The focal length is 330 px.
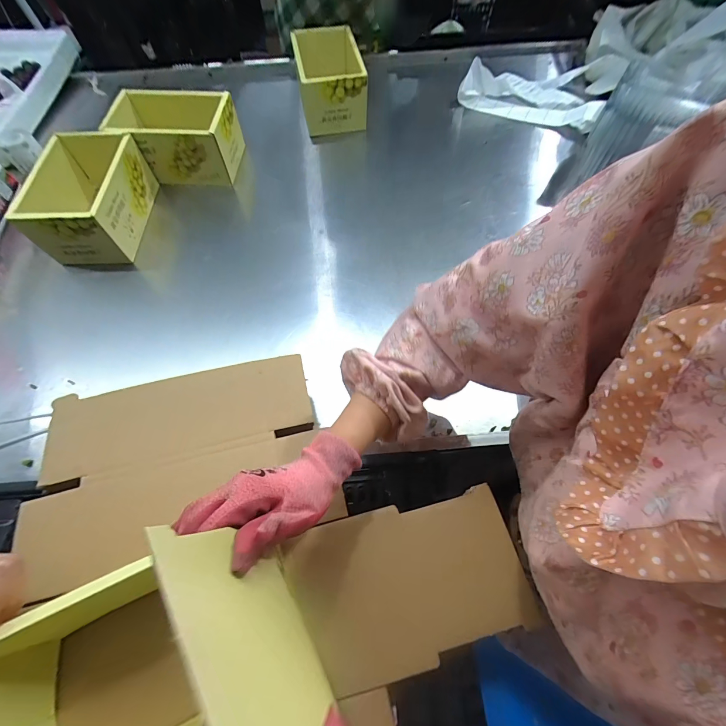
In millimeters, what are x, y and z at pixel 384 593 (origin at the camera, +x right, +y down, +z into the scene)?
(21, 230, 319)

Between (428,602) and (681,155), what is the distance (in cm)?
37.6

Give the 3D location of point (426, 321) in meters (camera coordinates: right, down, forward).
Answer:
(0.058, -0.038, 0.308)

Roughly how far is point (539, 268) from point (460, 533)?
0.885 feet

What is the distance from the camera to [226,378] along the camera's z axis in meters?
0.42

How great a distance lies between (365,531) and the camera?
338 mm

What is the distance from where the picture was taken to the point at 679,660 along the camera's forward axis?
0.16m

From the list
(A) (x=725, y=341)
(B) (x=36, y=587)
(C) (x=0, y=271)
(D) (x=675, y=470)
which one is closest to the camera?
(A) (x=725, y=341)

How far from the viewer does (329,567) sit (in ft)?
1.07

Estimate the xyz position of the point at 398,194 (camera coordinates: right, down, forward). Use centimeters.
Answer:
(7.4, -35.1, 70.4)

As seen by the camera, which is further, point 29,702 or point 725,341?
point 29,702

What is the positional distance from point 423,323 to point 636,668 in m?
0.27

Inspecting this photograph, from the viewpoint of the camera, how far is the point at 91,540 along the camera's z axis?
0.34 metres

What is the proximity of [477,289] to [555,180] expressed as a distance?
68.5 centimetres

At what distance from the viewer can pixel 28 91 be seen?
0.86 m

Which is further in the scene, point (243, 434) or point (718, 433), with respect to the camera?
point (243, 434)

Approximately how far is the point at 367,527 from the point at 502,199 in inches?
27.61

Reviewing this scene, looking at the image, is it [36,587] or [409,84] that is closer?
[36,587]

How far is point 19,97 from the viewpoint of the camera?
0.84 meters

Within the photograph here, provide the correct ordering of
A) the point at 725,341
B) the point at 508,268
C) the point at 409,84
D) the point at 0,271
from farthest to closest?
the point at 409,84 → the point at 0,271 → the point at 508,268 → the point at 725,341

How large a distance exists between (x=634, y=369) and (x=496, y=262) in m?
0.12

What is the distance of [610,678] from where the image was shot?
21.2cm

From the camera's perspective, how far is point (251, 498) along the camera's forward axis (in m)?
0.22
